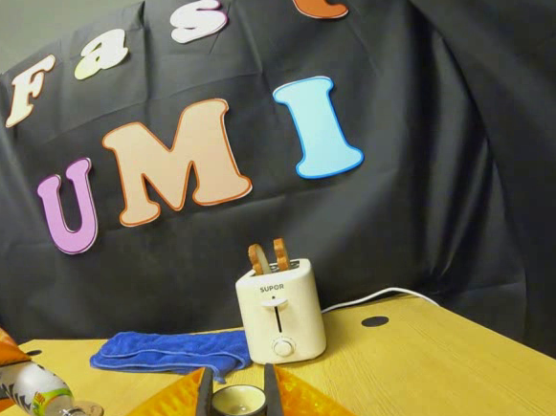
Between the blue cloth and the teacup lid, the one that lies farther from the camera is the blue cloth.
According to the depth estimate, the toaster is 450 mm from the camera.
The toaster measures 123 mm across.
